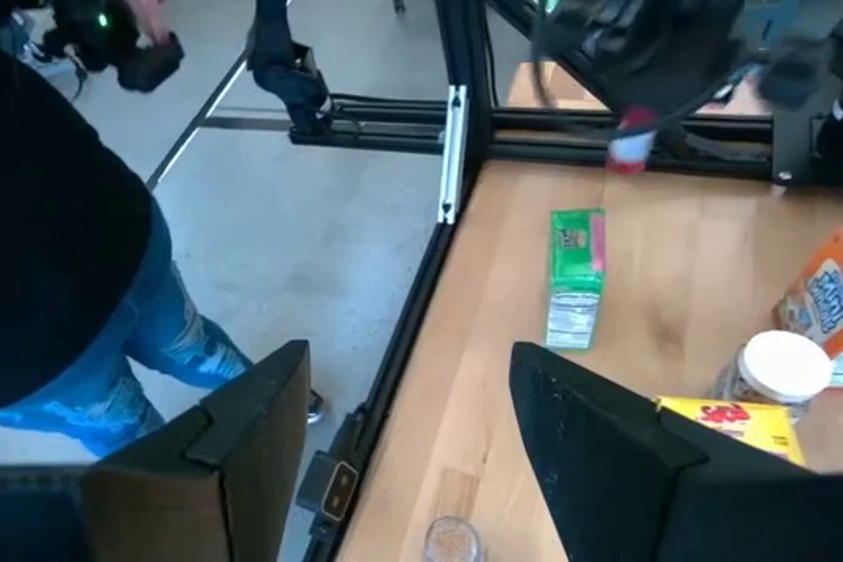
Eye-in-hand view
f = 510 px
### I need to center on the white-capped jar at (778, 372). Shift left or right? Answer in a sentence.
Compared with the jaws, the white-capped jar at (778, 372) is off to the right.

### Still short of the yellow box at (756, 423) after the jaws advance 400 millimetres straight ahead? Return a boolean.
False

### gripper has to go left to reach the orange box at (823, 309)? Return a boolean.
False

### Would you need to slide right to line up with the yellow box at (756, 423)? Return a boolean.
True

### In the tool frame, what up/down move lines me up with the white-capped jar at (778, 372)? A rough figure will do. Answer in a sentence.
The TCP, moving up or down in the gripper's own frame to center on the white-capped jar at (778, 372), needs to go 11 centimetres down.

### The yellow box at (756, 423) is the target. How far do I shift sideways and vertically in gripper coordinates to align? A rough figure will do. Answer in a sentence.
The sideways and vertical offset from the gripper's axis to the yellow box at (756, 423) is 21 centimetres right and 12 centimetres down.

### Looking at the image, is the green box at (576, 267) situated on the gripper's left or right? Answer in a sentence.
Relative to the gripper, the green box at (576, 267) is on the right.

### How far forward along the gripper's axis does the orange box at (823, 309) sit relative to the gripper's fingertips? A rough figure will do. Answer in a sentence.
Moving straight along its axis, the tool tip reaches the level of the orange box at (823, 309) after 24 centimetres.

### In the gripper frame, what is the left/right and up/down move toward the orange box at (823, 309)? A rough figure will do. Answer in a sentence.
The in-plane displacement from the gripper axis to the orange box at (823, 309) amounts to 32 centimetres right and 9 centimetres down.

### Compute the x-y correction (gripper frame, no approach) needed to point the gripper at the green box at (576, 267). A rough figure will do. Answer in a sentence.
To center the green box at (576, 267) on the tool axis, the gripper moves 15 centimetres right and 7 centimetres down.

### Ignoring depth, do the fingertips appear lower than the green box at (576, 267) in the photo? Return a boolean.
True.

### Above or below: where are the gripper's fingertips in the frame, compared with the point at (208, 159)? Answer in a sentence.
In the frame, the gripper's fingertips are below the point at (208, 159).

